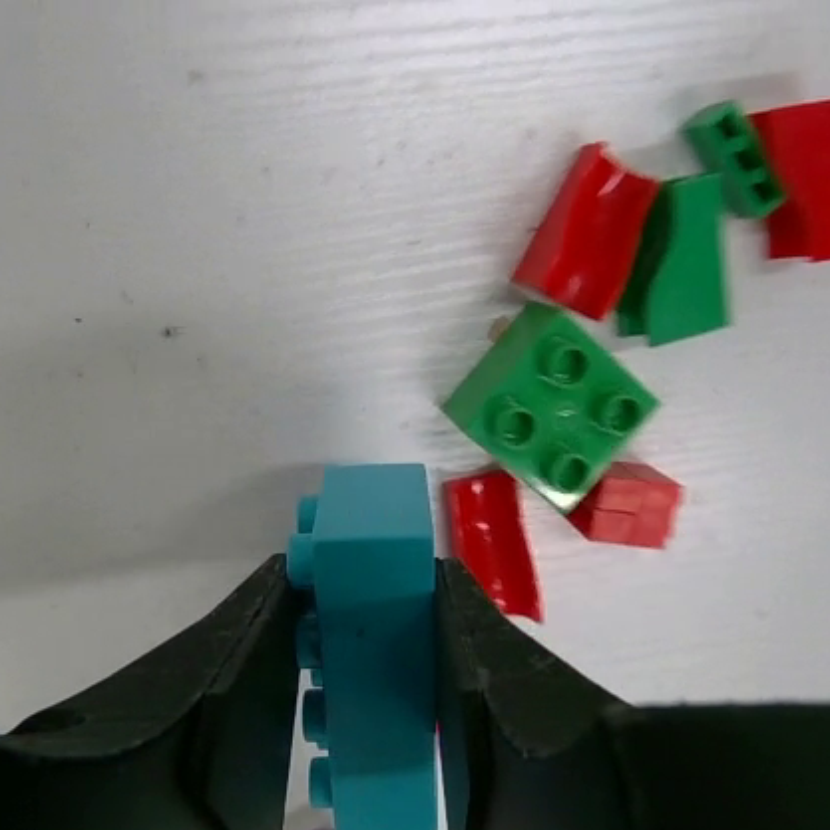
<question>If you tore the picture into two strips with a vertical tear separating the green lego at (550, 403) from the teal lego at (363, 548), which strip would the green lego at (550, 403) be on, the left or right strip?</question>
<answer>Right.</answer>
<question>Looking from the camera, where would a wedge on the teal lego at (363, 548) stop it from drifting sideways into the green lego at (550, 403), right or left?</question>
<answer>Right.</answer>
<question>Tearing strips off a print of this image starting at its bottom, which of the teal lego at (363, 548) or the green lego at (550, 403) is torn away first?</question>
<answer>The teal lego.</answer>
